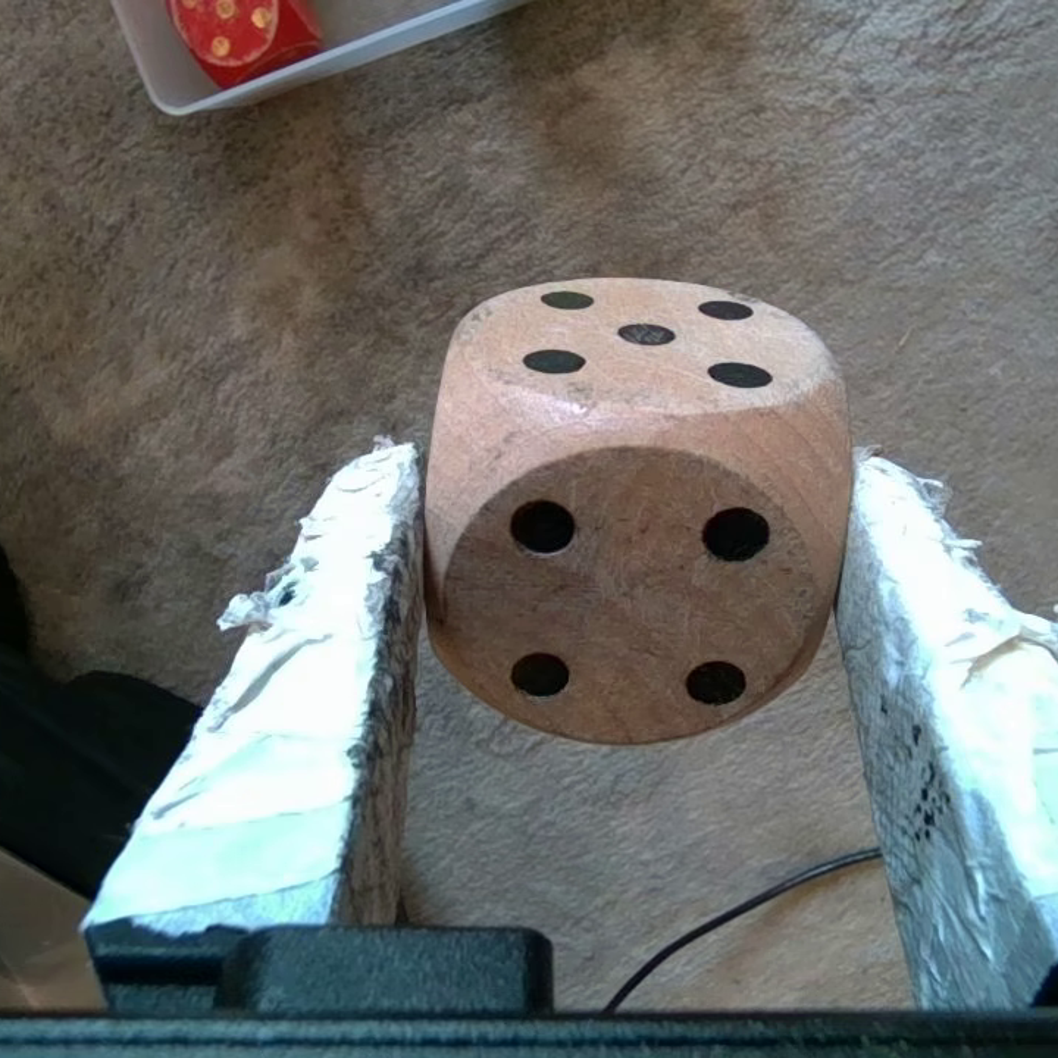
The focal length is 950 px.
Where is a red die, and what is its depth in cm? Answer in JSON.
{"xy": [231, 41], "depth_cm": 40.2}
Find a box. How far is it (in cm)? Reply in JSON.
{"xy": [180, 83], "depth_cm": 40.0}
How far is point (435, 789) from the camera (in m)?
0.567
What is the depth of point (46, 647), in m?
0.546
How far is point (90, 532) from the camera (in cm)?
52.5
